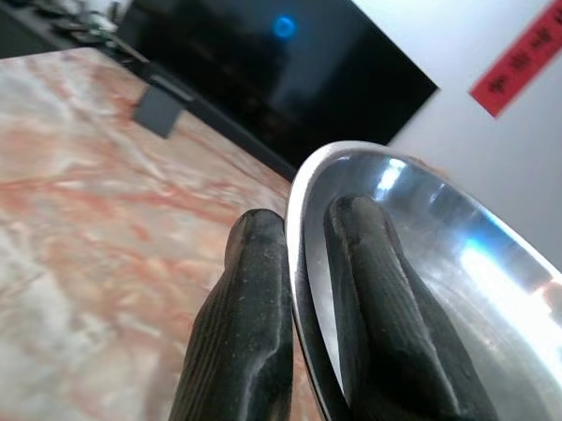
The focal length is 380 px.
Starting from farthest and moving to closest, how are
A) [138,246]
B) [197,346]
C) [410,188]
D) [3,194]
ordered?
[138,246], [3,194], [410,188], [197,346]

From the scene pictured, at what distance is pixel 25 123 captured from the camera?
1.311 ft

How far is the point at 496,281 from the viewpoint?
201 millimetres

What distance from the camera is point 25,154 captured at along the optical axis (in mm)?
359

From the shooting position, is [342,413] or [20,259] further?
[20,259]

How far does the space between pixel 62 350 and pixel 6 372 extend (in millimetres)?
32

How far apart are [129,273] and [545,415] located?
0.298m

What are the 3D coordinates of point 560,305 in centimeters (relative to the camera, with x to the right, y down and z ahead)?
(14.5, 4.9, 19.4)

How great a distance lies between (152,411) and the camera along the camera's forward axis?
0.804ft

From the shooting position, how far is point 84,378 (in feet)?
0.764

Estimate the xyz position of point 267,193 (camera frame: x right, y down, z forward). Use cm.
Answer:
(-2.7, -3.4, 74.7)

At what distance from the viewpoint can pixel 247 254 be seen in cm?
7.4

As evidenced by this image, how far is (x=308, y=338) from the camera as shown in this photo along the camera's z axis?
7.5cm

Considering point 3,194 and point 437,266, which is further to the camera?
point 3,194

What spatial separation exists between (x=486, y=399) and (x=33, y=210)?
34.8 cm

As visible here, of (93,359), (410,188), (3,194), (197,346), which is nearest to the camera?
(197,346)

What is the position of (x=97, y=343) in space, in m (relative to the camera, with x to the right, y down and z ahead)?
(-0.125, 0.091, 0.256)

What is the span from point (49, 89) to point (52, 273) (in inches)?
13.06

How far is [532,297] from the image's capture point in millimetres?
198

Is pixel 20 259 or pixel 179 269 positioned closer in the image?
pixel 20 259

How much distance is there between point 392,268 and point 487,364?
14.6 cm

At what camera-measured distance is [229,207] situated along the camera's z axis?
57.6cm

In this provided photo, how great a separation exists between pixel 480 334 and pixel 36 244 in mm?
305
